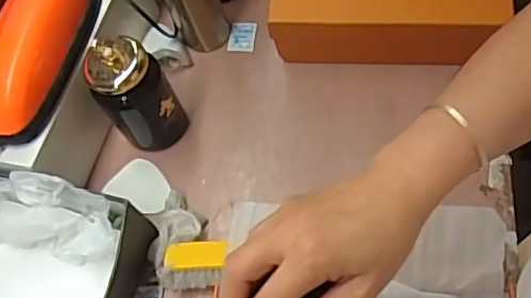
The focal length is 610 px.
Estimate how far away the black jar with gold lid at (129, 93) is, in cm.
69.2
